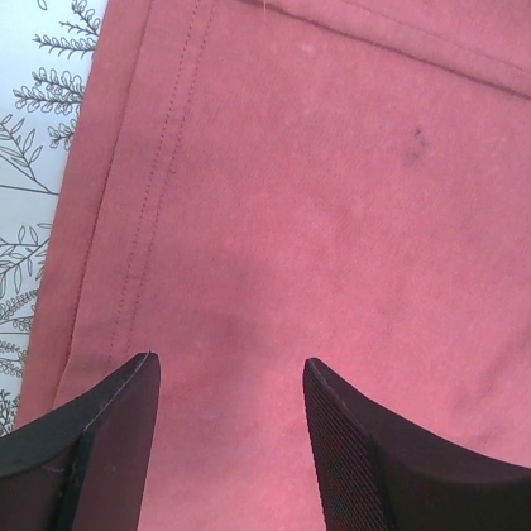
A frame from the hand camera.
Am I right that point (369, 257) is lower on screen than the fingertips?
No.

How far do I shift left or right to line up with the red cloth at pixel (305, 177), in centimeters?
Right by 2.8 centimeters.

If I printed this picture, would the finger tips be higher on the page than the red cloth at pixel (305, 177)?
No.

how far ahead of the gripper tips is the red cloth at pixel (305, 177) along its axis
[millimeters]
About 70 millimeters.

